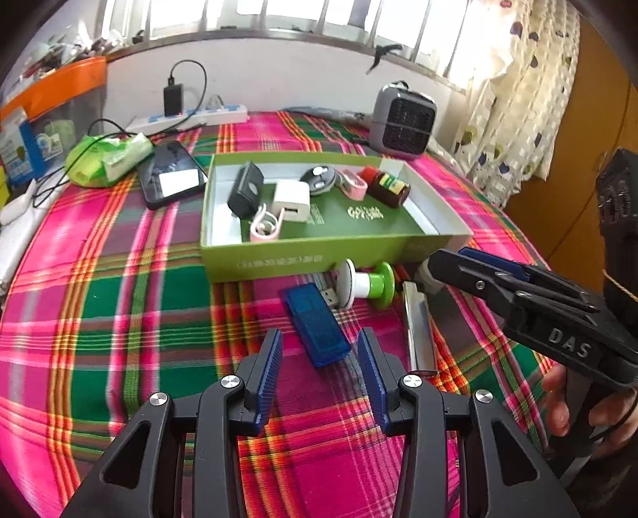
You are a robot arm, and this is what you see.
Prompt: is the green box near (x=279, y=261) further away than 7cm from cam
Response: Yes

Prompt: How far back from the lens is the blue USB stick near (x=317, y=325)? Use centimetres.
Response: 13.8

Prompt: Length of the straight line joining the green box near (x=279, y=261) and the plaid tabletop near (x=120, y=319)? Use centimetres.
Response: 12.1

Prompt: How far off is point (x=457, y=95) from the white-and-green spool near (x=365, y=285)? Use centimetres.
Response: 79.5

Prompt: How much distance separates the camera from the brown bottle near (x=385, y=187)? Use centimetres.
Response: 24.8

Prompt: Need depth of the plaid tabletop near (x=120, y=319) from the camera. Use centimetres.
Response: 12.5

